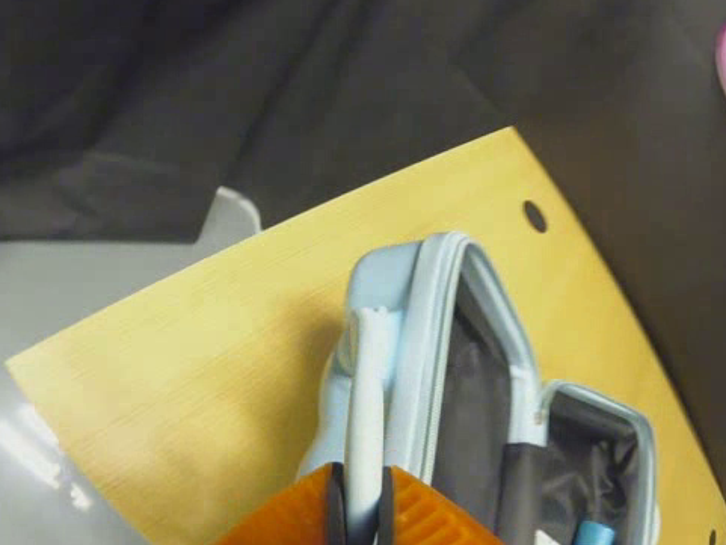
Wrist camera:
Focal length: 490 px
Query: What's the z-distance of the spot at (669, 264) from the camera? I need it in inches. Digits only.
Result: 26
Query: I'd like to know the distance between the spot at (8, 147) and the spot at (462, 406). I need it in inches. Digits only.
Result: 31
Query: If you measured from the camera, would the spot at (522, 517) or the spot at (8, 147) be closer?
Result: spot at (522, 517)
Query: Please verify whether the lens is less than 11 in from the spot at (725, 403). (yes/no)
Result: No
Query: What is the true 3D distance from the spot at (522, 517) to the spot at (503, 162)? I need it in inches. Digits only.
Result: 22
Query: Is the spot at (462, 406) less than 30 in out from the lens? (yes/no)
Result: Yes
